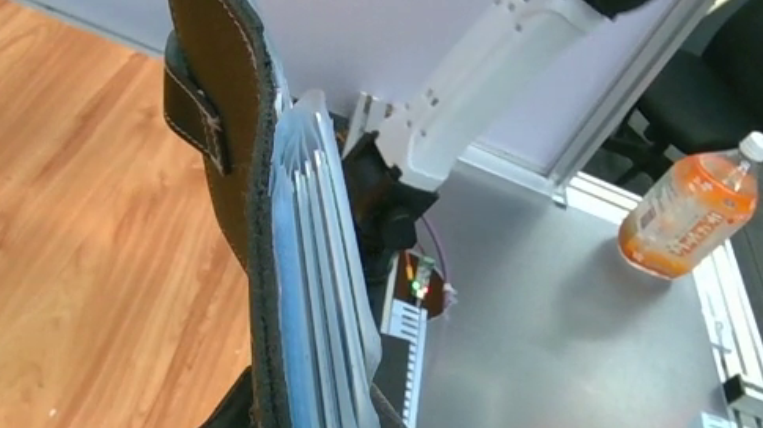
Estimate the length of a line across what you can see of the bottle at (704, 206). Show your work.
Physical size ≈ 10.4 cm
Endpoints: (671, 169), (729, 234)
Size in the image = √((729 − 671)² + (234 − 169)²) = 87 px
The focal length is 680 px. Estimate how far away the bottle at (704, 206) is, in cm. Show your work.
Depth = focal length × physical size ÷ size in the image = 680 × 10.4 ÷ 87 = 81.3 cm
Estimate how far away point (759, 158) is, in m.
0.749
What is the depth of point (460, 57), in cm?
54.8
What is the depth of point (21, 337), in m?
0.549
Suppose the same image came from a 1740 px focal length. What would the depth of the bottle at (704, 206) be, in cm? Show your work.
Depth = focal length × physical size ÷ size in the image = 1740 × 10.4 ÷ 87 = 208.0 cm
